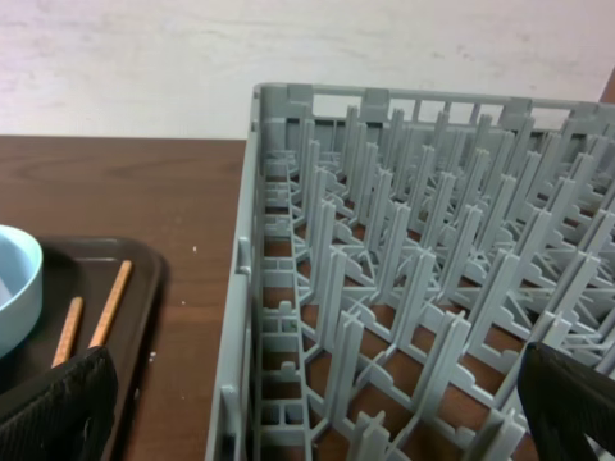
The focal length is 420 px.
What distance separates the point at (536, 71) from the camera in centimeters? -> 58.2 centimeters
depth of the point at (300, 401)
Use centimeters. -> 24.1 centimeters
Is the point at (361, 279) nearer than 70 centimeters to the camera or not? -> Yes
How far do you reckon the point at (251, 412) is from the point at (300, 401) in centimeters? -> 3.5 centimeters
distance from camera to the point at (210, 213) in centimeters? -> 43.5 centimeters
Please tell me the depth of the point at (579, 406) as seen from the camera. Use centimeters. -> 7.4 centimeters
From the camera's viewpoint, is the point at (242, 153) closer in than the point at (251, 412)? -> No
